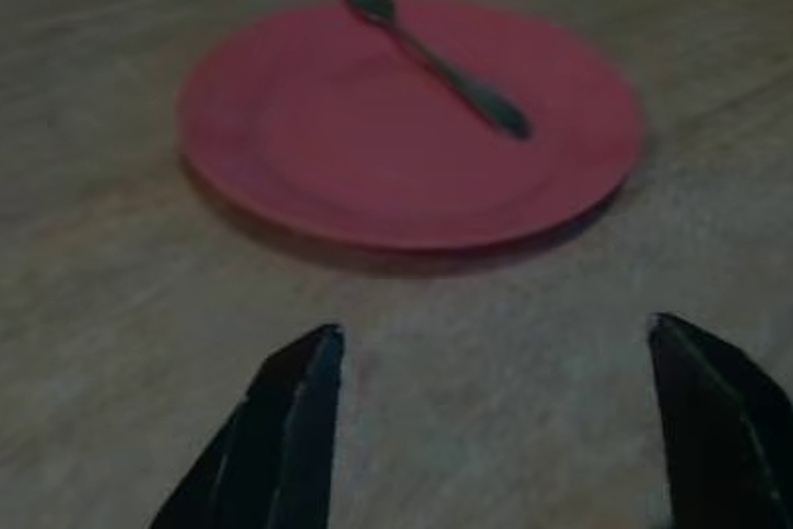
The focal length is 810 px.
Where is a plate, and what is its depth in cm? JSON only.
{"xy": [408, 122], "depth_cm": 36.4}
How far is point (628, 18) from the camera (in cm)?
46.9
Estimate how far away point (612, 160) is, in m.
0.338
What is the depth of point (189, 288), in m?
0.280
